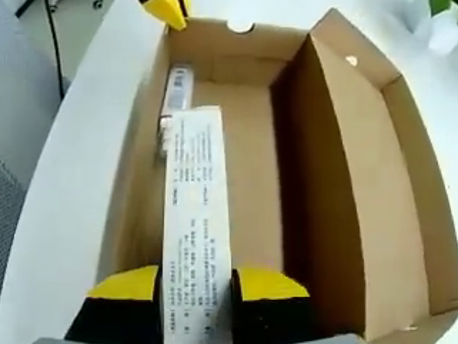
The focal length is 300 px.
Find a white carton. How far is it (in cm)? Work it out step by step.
Position in the image: (194, 243)
Edges: (164, 229), (229, 229)
Size in the image = 229 - 164 = 65 px
True size ~ 2.5 cm
Distance = focal length * true size / size in the image = 300 * 2.5 / 65 = 11.5 cm
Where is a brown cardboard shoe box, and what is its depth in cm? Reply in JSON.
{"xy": [337, 199], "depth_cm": 20.7}
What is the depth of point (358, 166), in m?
0.209
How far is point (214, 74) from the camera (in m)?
0.349
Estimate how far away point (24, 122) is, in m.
0.298
